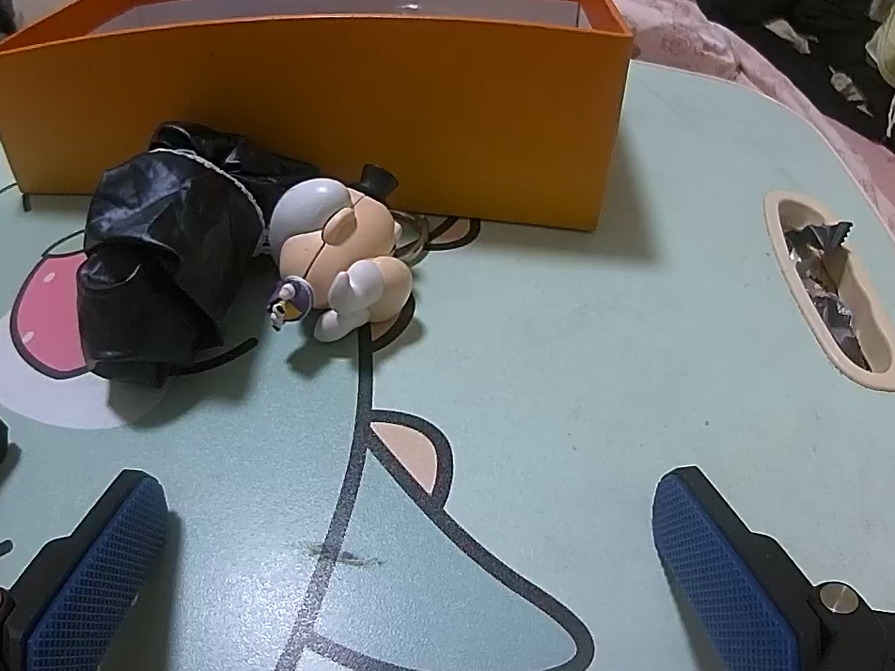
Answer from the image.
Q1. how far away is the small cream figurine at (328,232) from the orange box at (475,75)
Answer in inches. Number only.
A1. 2.6

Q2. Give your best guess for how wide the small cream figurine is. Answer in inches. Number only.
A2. 1.3

